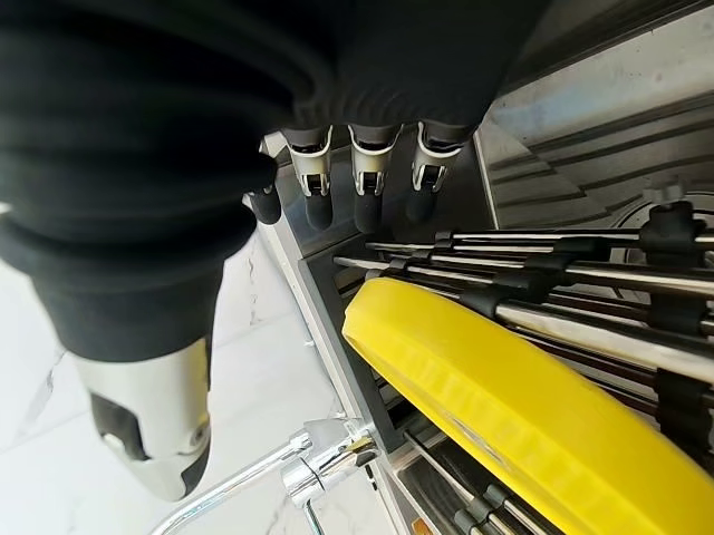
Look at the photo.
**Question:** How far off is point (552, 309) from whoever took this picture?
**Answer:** 11.8 cm

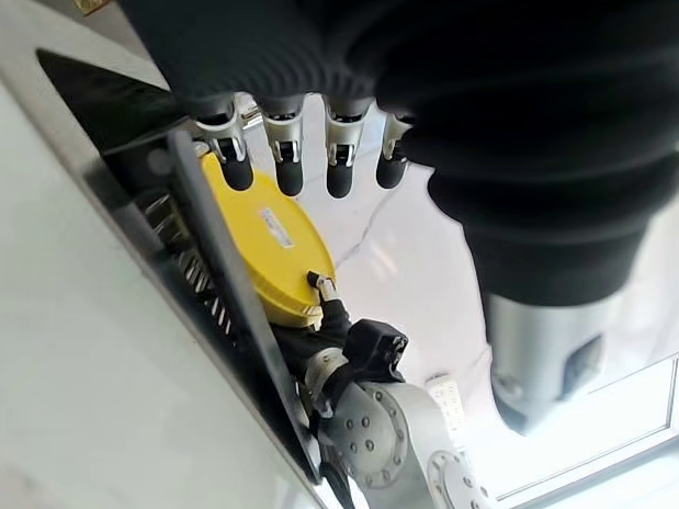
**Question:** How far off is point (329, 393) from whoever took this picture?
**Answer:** 22.8 cm

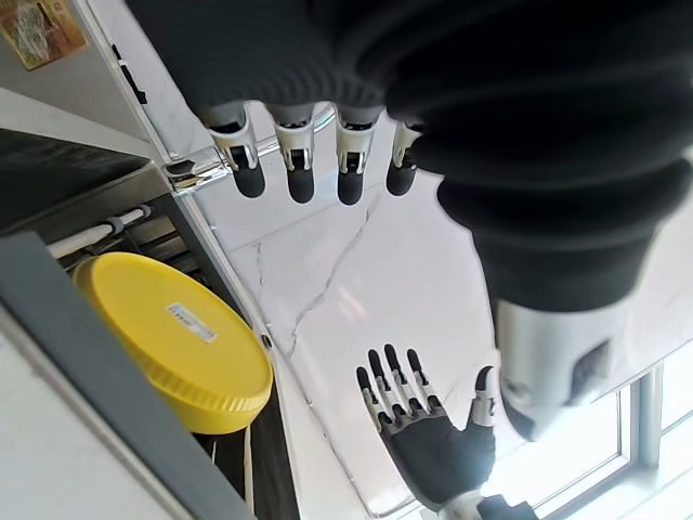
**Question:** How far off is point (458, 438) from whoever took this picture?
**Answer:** 31.2 cm

